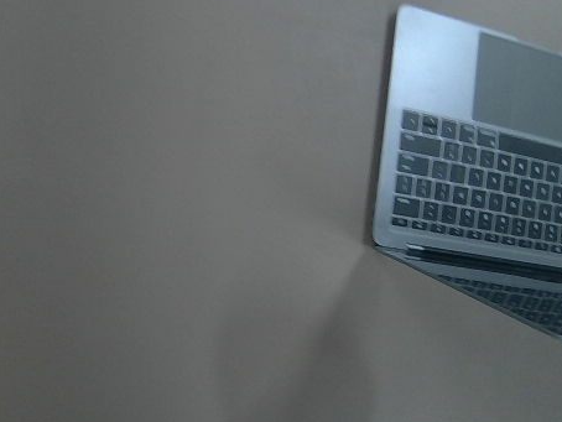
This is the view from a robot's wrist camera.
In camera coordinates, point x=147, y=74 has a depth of 0.433 m.
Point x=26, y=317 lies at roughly 0.385 m from the camera.
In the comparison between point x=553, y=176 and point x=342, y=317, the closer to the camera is point x=342, y=317.
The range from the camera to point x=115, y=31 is 0.427 m.
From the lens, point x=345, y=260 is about 0.479 m away.
